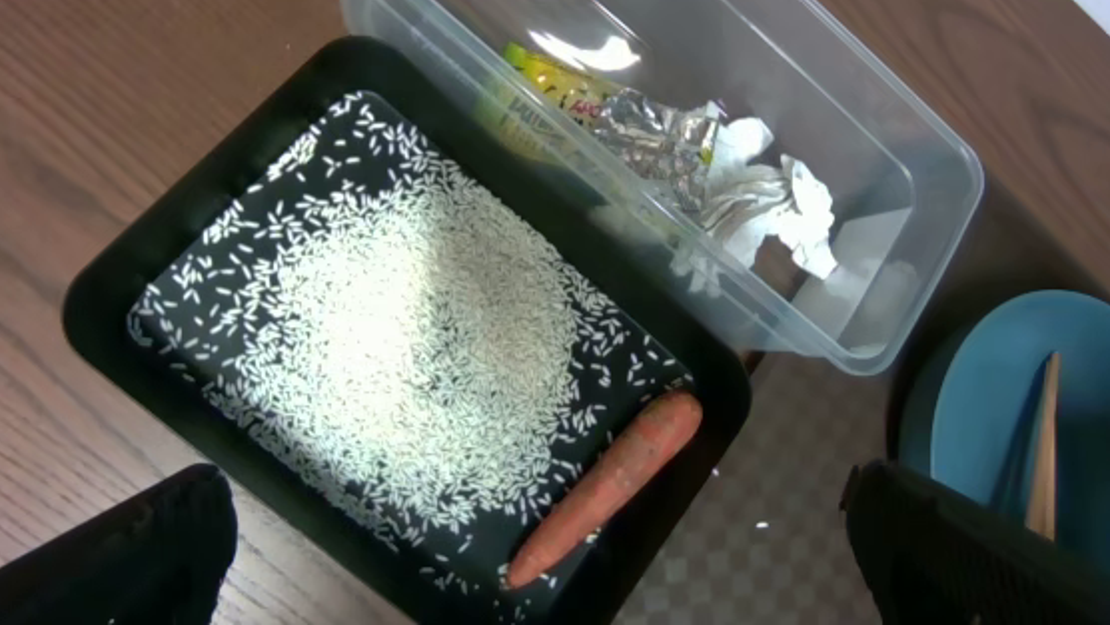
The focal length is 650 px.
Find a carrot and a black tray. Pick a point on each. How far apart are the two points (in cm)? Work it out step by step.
Carrot: at (657, 434), depth ~ 32.1 cm
Black tray: at (356, 66), depth ~ 32.2 cm
Gap across the image ~ 23.6 cm
Depth gap = 32.2 - 32.1 = 0.1 cm
Distance = sqrt(gap across the image**2 + depth gap**2) = sqrt(23.6**2 + 0.1**2) = 23.6 cm
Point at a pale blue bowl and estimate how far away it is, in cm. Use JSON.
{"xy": [967, 428], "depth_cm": 39.4}
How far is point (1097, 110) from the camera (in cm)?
47.4
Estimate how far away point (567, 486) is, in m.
0.331
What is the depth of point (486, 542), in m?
0.317
